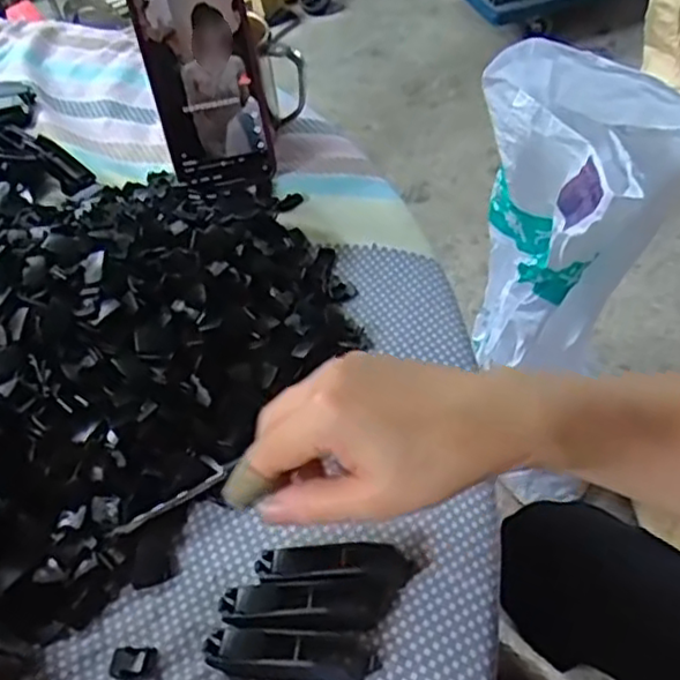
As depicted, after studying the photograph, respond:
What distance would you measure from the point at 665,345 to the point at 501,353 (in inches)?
19.82

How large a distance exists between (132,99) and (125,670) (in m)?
0.505

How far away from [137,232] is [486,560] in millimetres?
275

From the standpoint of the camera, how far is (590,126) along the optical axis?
98.3 cm

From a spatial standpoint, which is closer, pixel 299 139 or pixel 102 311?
pixel 102 311

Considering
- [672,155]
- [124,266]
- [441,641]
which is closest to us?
[441,641]

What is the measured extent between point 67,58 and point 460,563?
0.643 m

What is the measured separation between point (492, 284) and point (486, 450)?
3.062 feet

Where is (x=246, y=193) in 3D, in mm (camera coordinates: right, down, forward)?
(-73, -114, 581)

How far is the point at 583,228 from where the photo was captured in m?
0.858

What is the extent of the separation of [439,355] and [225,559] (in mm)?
171

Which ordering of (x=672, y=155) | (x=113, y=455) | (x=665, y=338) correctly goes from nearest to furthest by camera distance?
1. (x=113, y=455)
2. (x=672, y=155)
3. (x=665, y=338)

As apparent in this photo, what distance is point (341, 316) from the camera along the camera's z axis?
48.0 centimetres

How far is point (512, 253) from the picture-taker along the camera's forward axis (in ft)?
3.614

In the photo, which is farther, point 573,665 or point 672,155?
point 672,155

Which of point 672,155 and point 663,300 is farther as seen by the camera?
point 663,300

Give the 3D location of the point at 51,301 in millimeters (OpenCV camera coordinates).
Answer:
(-160, -21, 424)

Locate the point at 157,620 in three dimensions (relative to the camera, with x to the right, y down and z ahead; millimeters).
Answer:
(-87, 134, 368)

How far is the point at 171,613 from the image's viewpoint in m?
0.369

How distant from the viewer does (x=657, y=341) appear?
4.714 feet

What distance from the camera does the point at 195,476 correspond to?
1.318 ft

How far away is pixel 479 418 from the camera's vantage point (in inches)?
11.95

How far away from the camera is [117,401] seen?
0.404m
